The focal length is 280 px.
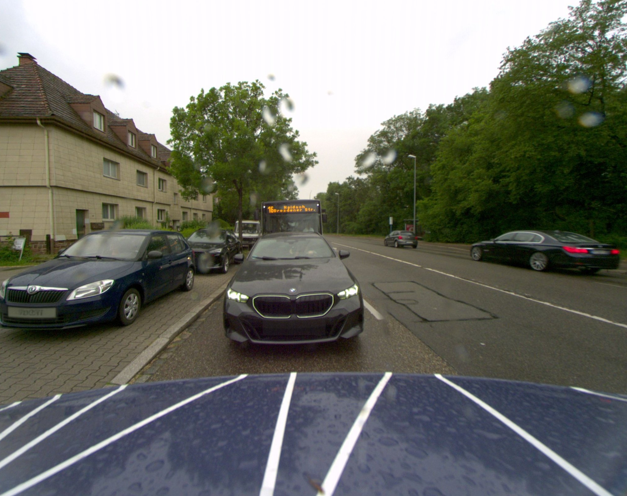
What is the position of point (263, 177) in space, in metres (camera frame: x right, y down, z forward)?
(-2.58, -3.56, 13.91)

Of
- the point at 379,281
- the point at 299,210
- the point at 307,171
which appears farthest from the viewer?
the point at 307,171

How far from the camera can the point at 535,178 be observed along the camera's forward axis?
613 inches

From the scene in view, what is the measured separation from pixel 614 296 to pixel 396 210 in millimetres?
47887

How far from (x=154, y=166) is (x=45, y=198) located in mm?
9760

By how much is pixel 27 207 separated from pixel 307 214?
1286cm

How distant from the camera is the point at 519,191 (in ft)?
58.4

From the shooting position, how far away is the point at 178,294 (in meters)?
6.65

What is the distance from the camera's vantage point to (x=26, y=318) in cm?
323

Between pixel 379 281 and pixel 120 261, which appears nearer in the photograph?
pixel 120 261

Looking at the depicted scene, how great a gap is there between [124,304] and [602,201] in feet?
73.6

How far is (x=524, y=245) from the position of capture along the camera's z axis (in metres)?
11.3

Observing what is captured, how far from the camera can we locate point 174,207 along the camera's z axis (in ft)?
83.9

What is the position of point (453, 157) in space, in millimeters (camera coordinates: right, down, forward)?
(13517, -8832, 28006)

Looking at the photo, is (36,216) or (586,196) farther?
(586,196)

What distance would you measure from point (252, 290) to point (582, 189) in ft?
69.0

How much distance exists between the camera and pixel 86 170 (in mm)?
13832

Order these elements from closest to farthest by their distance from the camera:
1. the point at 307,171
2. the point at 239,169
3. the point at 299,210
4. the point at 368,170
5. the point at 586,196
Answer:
the point at 299,210
the point at 239,169
the point at 307,171
the point at 586,196
the point at 368,170

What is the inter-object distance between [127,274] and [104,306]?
2.34ft

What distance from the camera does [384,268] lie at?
448 inches

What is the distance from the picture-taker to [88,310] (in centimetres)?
351

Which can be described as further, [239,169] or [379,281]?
[239,169]

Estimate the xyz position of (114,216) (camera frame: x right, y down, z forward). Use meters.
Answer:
(-12.74, -1.99, 16.96)
